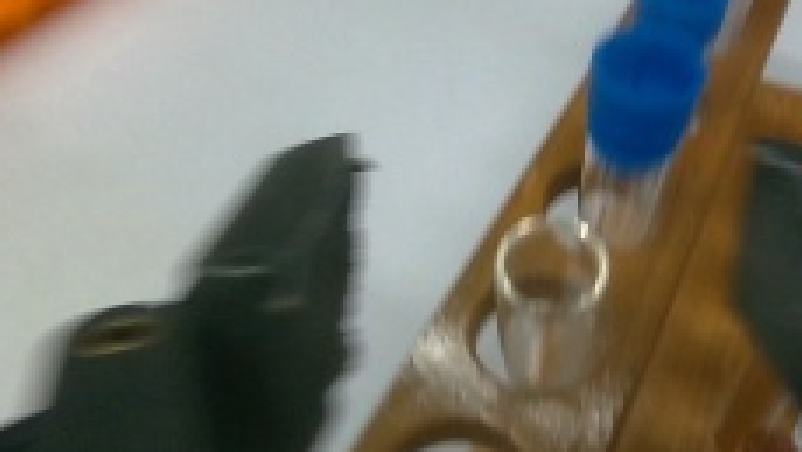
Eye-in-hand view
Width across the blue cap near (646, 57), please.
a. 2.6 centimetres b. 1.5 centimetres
b
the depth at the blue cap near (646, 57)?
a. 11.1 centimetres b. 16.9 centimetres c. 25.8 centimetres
a
